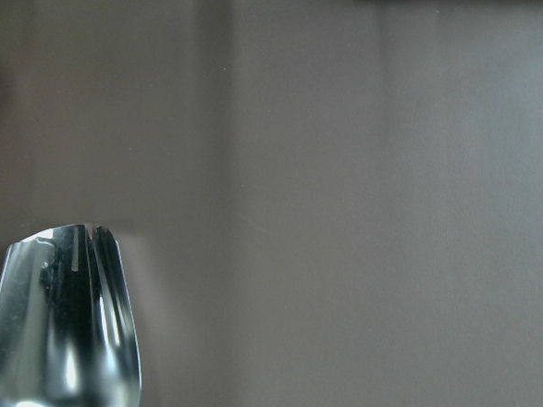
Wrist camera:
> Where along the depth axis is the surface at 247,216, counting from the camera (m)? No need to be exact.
Around 0.28 metres
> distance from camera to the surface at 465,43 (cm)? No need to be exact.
Around 28 centimetres
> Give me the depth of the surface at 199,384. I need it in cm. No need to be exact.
Around 28 centimetres
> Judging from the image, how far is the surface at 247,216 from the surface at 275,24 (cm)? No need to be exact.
Around 13 centimetres
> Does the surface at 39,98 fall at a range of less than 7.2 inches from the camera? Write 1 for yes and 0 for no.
0
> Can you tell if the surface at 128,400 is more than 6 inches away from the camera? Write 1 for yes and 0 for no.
1
